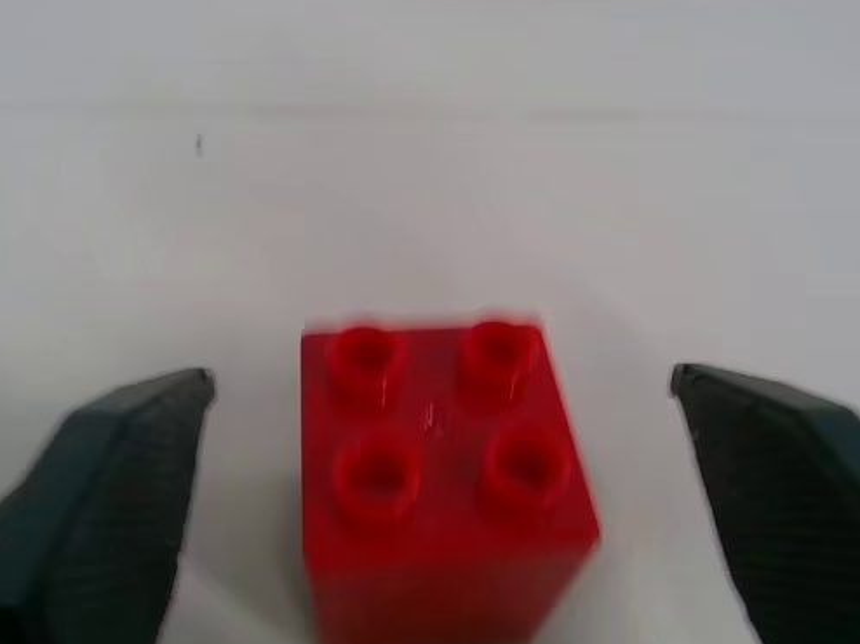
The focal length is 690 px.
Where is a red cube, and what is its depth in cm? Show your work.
Location: (453, 523)
Edges: (301, 496), (584, 474)
Size in pixels = sqrt((584 - 301)^2 + (496 - 474)^2) = 284 px
Physical size ≈ 3.6 cm
Depth = focal length * physical size / size in pixels = 690 * 3.6 / 284 = 8.7 cm
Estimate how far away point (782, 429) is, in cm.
7.4
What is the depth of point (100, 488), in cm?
6.4
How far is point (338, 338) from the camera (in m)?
0.094
